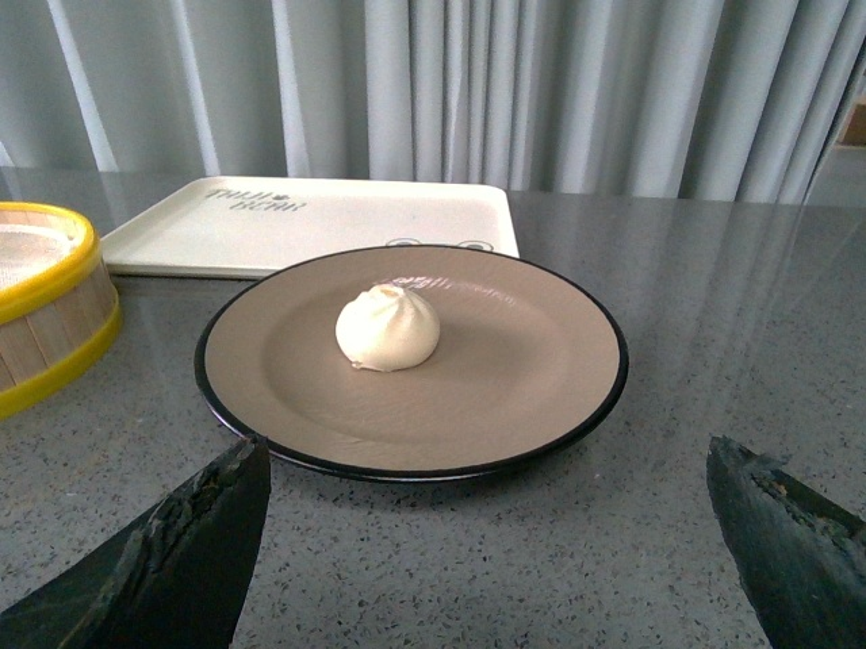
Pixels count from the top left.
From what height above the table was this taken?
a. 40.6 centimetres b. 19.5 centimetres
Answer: b
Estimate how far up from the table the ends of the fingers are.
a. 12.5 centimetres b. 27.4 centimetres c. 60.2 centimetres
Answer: a
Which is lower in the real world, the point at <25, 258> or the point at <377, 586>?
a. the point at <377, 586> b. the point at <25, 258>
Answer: a
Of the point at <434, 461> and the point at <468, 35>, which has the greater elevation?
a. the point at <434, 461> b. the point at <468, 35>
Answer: b
